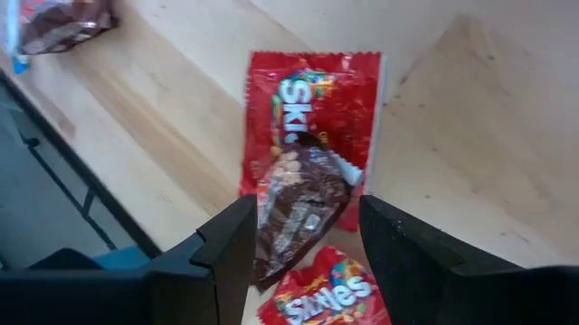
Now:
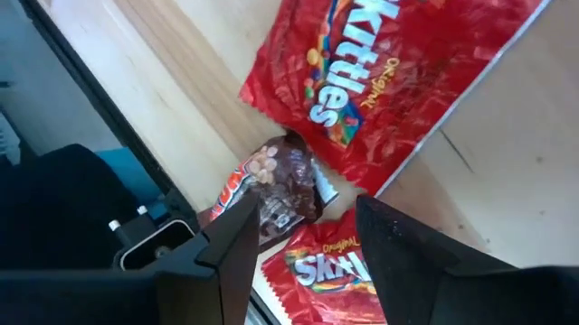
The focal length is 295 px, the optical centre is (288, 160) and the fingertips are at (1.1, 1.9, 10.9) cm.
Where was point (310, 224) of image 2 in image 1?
[292, 271]
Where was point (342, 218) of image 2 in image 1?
[314, 262]
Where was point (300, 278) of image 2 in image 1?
[291, 320]
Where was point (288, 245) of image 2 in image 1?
[276, 291]
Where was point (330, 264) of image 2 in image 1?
[313, 303]
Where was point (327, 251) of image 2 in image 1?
[306, 291]
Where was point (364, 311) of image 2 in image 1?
out of view
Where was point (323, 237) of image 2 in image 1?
[303, 281]
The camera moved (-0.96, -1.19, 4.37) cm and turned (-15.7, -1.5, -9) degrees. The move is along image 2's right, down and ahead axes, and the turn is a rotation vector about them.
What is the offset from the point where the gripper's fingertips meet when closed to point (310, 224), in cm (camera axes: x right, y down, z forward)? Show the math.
Match in image 1: (292, 271)
Lens distortion: small
With the camera's turn undone = (292, 271) rotated by (15.7, 1.5, 9) degrees = (289, 186)
Parallax in y = 186 - 224 = -38 px
Pixels from centre = 186 - 160 = 26 px
Depth = (focal length · move down - pixels from centre · move ahead) / parallax = (295 · (-1.19) - 26 · 4.37) / (-38) = (-351.05 - 113.62) / (-38) = -464.67 / (-38) = 12.2 cm
Right of the camera = (x - centre x) · depth / focal length = (310 - 288) · 12.2 / 295 = 0.9 cm
Down from the camera = (y - centre y) · depth / focal length = (224 - 160) · 12.2 / 295 = 2.6 cm
Offset = (right, down, depth) - fingertips = (0.9, 2.6, 12.2) - (1.1, 1.9, 10.9) = (-0.2, 0.7, 1.3) cm
Would closing now pinch that exact spot? maybe
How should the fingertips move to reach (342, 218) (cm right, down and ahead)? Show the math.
Match in image 1: (314, 262)
Lens distortion: small
With the camera's turn undone = (314, 262) rotated by (15.7, 1.5, 9) degrees = (311, 181)
Parallax in y = 181 - 218 = -37 px
Pixels from centre = 181 - 160 = 21 px
Depth = (focal length · move down - pixels from centre · move ahead) / parallax = (295 · (-1.19) - 21 · 4.37) / (-37) = (-351.05 - 91.77) / (-37) = -442.82 / (-37) = 12.0 cm
Right of the camera = (x - centre x) · depth / focal length = (342 - 288) · 12.0 / 295 = 2.2 cm
Down from the camera = (y - centre y) · depth / focal length = (218 - 160) · 12.0 / 295 = 2.4 cm
Offset = (right, down, depth) - fingertips = (2.2, 2.4, 12.0) - (1.1, 1.9, 10.9) = (1.1, 0.5, 1.1) cm
Would closing now pinch that exact spot? maybe
